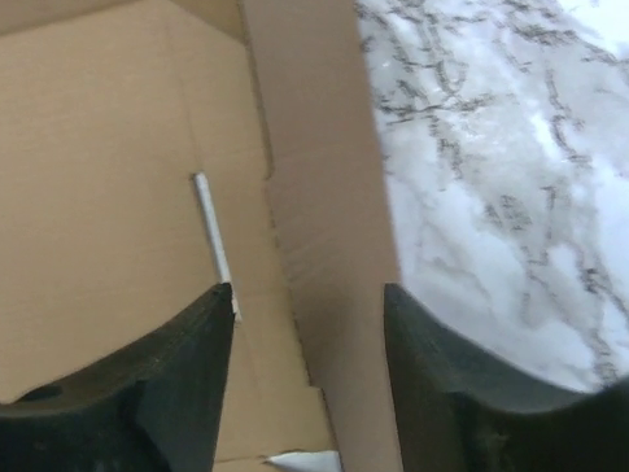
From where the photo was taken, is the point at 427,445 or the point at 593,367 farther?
the point at 593,367

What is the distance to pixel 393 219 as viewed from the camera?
18.1cm

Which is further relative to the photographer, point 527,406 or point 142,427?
point 142,427

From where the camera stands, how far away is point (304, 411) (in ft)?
0.673

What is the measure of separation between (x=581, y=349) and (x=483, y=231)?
5.8 cm

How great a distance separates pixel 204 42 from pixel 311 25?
48mm

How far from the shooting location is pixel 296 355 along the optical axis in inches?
7.86

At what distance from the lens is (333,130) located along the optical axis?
152mm

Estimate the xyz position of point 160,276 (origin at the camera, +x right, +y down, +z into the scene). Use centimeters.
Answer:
(-6.0, 1.6, 19.8)

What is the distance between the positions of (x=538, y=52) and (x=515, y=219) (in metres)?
0.056

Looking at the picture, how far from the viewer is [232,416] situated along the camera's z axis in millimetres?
210

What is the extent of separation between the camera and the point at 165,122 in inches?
7.18

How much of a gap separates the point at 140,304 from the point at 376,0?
14.2 cm

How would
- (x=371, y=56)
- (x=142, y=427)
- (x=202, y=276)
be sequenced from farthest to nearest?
1. (x=202, y=276)
2. (x=371, y=56)
3. (x=142, y=427)

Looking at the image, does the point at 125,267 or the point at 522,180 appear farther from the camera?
the point at 125,267

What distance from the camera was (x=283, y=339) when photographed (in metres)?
0.198

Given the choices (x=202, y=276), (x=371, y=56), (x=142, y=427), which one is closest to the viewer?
(x=142, y=427)

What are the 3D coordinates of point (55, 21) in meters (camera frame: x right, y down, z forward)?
(-0.092, -0.076, 0.179)

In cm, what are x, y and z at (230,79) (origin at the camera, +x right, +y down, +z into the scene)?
(-2.9, -5.4, 17.6)

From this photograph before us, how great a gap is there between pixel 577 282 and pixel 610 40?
81mm

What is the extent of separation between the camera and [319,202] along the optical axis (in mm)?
148

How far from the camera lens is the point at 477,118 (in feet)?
0.552

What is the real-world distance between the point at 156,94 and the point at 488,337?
149 mm
